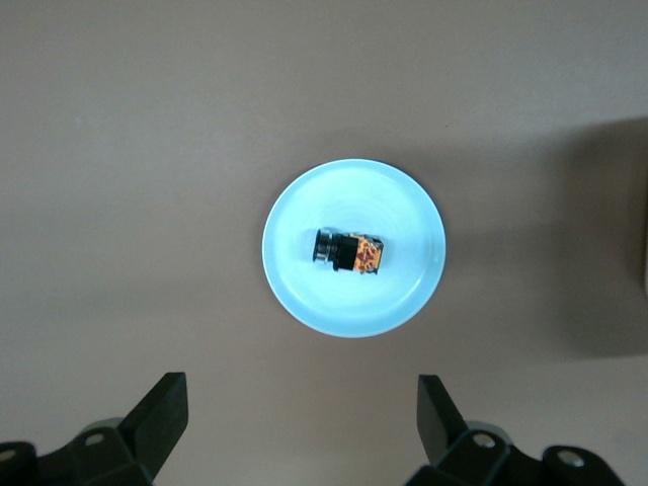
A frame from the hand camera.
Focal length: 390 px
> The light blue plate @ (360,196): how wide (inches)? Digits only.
7.4
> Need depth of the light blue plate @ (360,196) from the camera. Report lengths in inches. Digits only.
15.7
